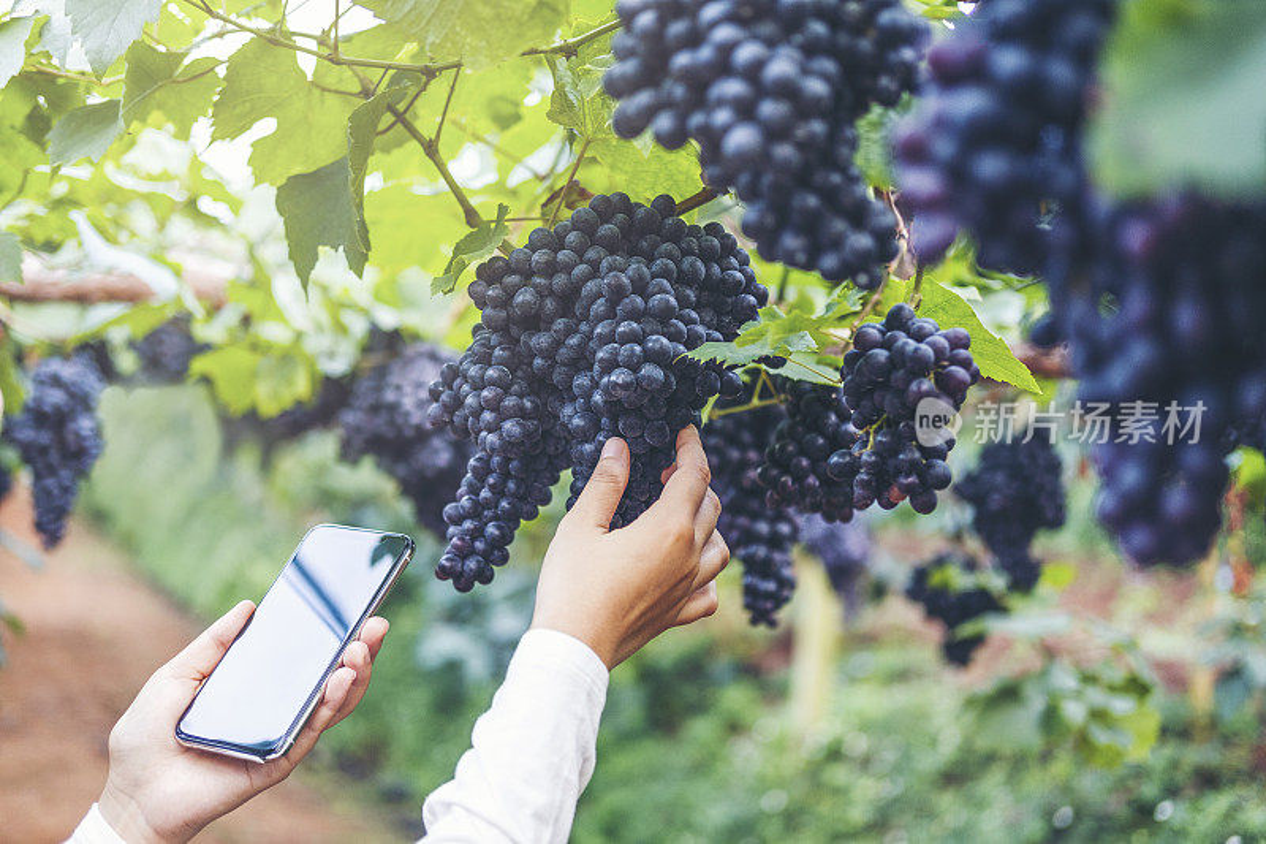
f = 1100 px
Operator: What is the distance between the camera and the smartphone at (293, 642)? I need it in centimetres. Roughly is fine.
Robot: roughly 52 centimetres
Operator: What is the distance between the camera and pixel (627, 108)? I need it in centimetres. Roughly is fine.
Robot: roughly 34 centimetres
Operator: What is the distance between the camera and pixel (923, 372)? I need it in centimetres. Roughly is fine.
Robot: roughly 39 centimetres
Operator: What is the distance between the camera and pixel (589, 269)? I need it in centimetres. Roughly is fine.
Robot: roughly 42 centimetres
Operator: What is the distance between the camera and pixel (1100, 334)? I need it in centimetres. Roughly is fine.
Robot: roughly 28 centimetres
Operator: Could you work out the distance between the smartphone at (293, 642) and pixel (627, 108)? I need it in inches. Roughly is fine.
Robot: roughly 12 inches
